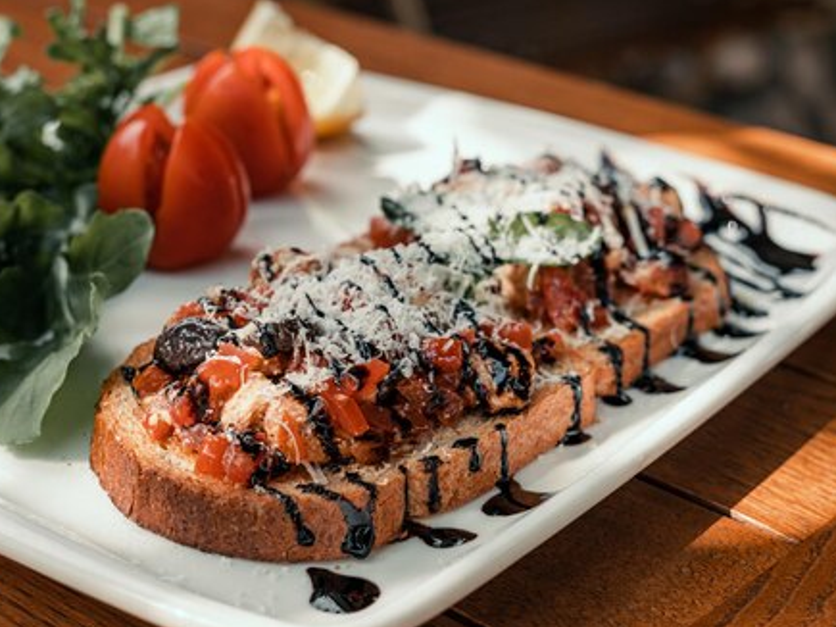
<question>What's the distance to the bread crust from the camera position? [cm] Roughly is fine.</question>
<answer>55 cm</answer>
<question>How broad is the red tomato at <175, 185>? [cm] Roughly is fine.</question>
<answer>5 cm</answer>
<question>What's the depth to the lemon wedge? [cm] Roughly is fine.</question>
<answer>81 cm</answer>
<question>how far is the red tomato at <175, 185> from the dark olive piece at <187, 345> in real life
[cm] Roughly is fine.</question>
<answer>13 cm</answer>
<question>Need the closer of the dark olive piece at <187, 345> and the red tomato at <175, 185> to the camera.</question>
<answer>The dark olive piece</answer>
